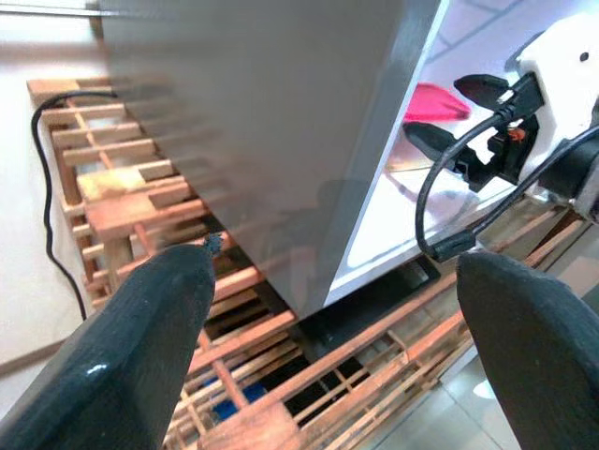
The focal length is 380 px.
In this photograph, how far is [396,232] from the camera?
0.309 metres

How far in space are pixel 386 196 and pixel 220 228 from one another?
153 mm

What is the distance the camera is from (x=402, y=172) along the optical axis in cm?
37.8

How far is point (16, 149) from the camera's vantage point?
1.570ft

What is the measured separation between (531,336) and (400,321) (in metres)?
0.240

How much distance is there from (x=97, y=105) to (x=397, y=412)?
2.820 ft

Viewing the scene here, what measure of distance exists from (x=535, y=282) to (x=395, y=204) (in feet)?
0.865

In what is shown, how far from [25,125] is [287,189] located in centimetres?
42.0

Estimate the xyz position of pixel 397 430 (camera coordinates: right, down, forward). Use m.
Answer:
(0.213, 0.464, 0.851)

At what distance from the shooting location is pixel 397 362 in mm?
273

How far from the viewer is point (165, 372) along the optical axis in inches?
2.80

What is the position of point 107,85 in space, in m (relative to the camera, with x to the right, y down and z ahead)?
(-0.251, -0.178, 0.480)

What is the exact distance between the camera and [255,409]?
220mm

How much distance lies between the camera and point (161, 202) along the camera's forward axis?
0.349 meters

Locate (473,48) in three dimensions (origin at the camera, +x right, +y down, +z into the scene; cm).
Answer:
(21.7, -22.6, 48.0)

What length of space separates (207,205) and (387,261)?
0.546 feet

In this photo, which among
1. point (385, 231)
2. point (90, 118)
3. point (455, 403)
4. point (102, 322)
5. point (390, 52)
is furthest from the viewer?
point (455, 403)

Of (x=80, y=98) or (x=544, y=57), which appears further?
(x=80, y=98)

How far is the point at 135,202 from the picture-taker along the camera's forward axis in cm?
32.8

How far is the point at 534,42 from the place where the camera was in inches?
8.33

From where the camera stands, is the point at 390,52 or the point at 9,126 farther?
the point at 9,126

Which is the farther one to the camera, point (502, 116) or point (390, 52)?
point (502, 116)

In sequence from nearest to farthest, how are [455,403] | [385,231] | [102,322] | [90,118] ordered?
[102,322], [385,231], [90,118], [455,403]
